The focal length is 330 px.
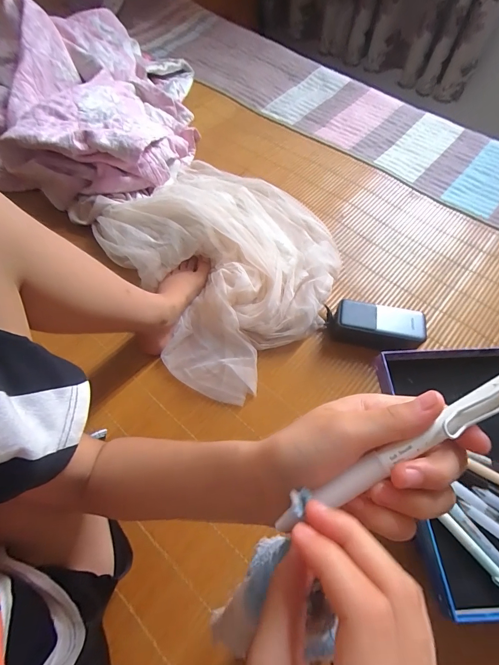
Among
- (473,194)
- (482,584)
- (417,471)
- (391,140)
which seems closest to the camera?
(417,471)

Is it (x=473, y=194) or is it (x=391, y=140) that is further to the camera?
(x=391, y=140)

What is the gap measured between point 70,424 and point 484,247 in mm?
724

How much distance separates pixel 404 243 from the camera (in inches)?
24.93

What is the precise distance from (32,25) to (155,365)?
0.91 metres

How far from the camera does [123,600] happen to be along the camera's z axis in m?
0.37

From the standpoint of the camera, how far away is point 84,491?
0.25 meters

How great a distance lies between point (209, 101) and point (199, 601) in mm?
1111

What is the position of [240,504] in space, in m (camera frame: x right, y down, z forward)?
(-0.005, 0.086, 0.166)

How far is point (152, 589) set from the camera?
373mm

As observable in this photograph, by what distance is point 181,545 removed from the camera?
39.5 centimetres

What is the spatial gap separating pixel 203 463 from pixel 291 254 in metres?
0.43

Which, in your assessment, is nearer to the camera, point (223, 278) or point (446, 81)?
point (223, 278)

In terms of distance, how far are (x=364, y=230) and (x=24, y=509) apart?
656mm

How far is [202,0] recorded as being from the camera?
1.37m

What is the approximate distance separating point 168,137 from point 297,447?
75.3cm

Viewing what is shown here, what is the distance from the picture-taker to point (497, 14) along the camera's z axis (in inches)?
39.46

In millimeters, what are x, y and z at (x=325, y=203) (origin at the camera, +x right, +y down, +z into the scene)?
(156, -267, 681)

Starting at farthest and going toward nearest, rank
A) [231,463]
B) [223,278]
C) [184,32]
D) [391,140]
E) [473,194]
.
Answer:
1. [184,32]
2. [391,140]
3. [473,194]
4. [223,278]
5. [231,463]

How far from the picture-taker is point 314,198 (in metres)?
0.69

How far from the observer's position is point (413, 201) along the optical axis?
69.2 centimetres

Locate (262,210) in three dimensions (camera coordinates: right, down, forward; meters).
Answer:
(0.024, -0.233, 0.627)
